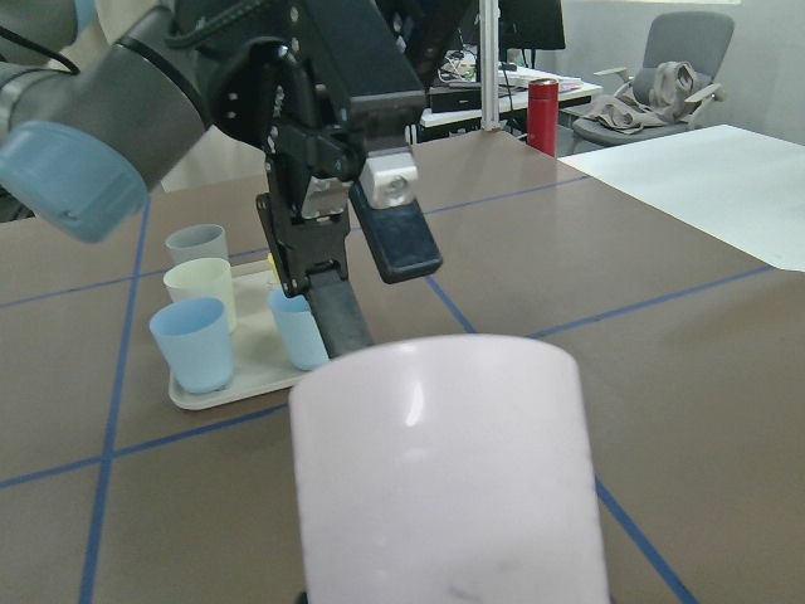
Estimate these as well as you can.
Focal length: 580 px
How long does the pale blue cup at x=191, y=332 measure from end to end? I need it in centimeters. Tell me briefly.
From one end to the other, the pale blue cup at x=191, y=332 is roughly 10.3 cm.
